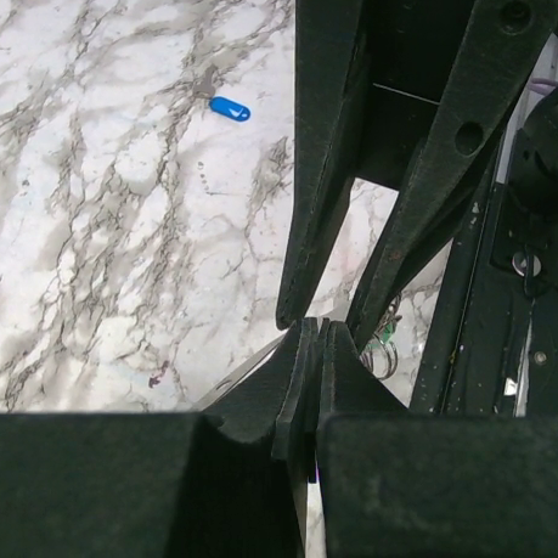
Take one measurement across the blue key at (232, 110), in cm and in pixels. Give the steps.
Real size ≈ 5.1 cm
Endpoints: (209, 100), (249, 117)
Size in pixels = sqrt((249 - 209)^2 + (117 - 100)^2) = 43 px
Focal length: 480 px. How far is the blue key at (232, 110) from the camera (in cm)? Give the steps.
Distance = focal length * real size / size in pixels = 480 * 5.1 / 43 = 56.9 cm
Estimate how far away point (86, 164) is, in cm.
47.9
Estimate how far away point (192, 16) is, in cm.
59.8
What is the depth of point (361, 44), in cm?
14.4
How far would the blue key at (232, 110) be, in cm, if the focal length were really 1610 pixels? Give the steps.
Distance = focal length * real size / size in pixels = 1610 * 5.1 / 43 = 191.0 cm
